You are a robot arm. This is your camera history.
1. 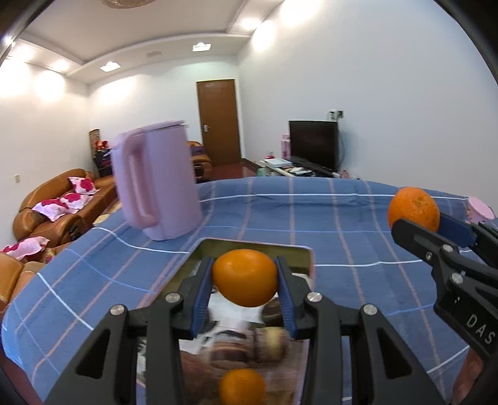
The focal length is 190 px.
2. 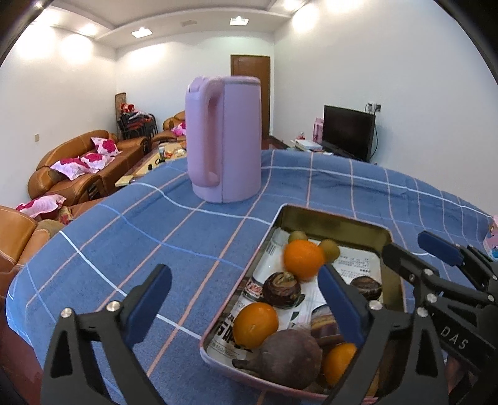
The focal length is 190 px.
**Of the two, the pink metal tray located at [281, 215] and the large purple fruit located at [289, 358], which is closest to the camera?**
the large purple fruit

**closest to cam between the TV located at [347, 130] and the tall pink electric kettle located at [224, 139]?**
Should be the tall pink electric kettle.

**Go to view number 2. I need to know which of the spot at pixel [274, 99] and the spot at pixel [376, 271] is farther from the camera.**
That would be the spot at pixel [274, 99].

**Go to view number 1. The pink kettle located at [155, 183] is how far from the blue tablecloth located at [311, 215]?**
Approximately 0.293m.

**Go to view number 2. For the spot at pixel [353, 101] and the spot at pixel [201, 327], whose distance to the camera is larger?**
The spot at pixel [353, 101] lies farther out.

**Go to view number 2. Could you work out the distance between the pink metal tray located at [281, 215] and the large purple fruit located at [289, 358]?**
The distance is about 0.176m.

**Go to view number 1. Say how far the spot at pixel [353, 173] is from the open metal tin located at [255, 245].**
Close to 1.571m.

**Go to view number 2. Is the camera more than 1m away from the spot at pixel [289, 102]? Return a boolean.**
true

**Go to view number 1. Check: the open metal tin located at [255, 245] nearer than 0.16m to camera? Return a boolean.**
false

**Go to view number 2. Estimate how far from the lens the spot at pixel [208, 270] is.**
Roughly 0.204m.

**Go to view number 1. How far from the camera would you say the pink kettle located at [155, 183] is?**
It's roughly 0.296m from the lens.

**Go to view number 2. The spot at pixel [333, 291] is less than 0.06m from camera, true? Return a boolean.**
false

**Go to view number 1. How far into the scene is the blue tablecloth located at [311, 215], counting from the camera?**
The blue tablecloth located at [311, 215] sits about 0.357m away.

